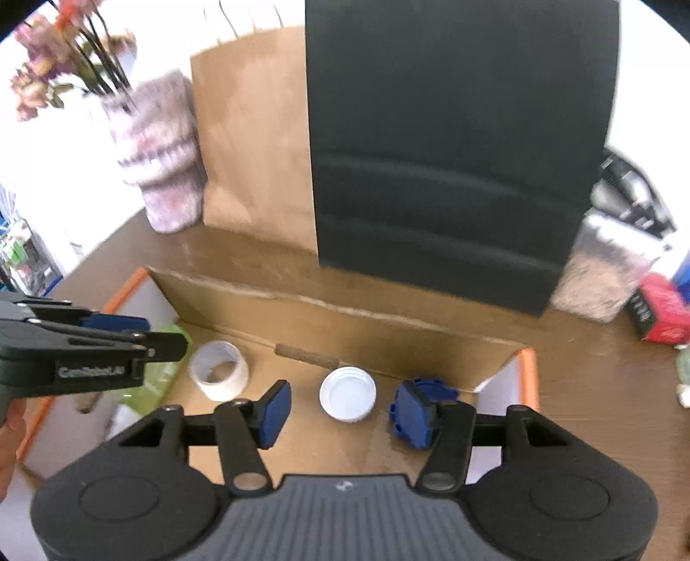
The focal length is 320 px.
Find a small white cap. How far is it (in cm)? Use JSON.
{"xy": [348, 390], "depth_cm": 23.3}
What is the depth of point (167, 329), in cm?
28.8
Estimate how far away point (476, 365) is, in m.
0.216
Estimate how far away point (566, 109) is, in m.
0.156
